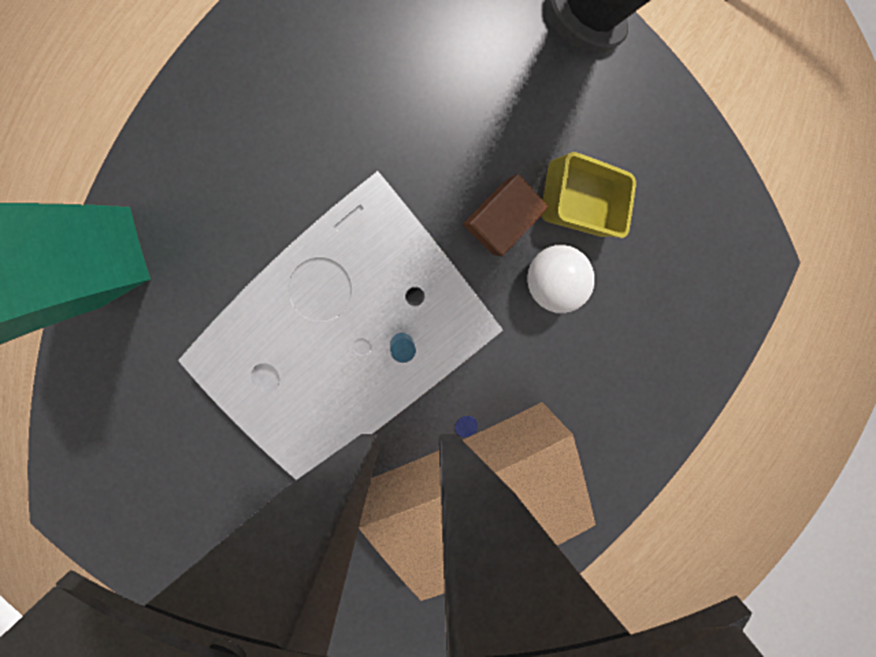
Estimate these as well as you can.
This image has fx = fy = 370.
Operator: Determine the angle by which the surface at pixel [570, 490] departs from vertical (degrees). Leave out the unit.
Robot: 90
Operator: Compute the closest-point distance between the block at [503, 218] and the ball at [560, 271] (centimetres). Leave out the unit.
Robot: 2.2
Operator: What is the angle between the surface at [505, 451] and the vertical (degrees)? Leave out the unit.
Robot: 0
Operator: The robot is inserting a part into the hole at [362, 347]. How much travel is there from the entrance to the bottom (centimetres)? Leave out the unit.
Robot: 0.4
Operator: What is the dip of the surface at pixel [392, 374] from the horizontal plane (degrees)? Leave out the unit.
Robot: 0
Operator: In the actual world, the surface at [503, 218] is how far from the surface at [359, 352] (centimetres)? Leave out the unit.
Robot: 15.0
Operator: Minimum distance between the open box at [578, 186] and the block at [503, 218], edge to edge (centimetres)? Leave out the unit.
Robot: 0.6
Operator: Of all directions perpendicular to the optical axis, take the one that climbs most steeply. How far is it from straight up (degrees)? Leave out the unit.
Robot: 74
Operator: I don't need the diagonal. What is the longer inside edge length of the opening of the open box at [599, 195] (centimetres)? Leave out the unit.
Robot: 6.7
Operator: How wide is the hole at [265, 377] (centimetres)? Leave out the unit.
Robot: 2.3
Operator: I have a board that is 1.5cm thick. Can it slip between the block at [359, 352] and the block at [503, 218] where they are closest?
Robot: Yes.
